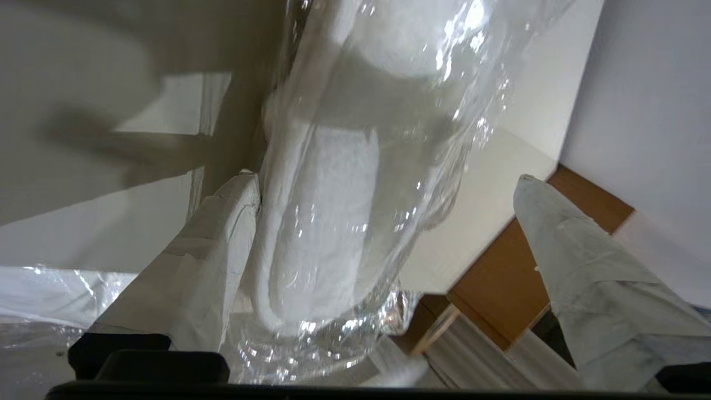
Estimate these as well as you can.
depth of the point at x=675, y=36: 30.6 centimetres
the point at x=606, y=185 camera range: 63.8 centimetres
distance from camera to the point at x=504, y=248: 71.0 centimetres
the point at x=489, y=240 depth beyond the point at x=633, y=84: 31.4 centimetres
